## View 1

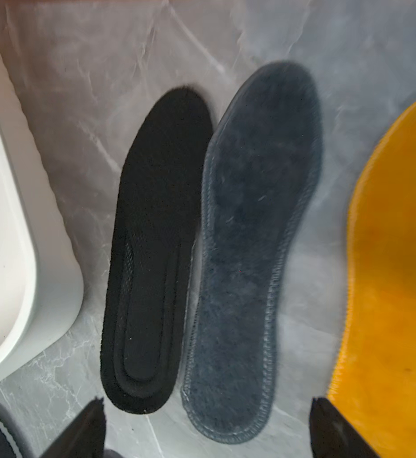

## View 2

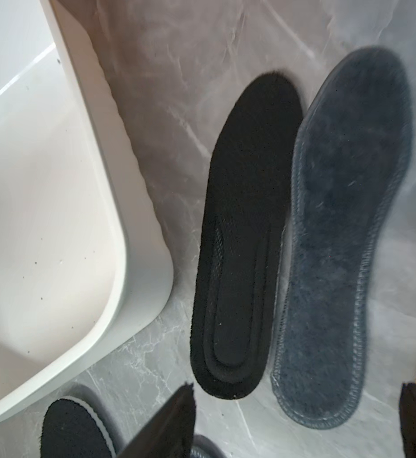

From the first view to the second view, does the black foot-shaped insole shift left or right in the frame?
right
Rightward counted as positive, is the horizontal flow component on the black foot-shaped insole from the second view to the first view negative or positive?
negative
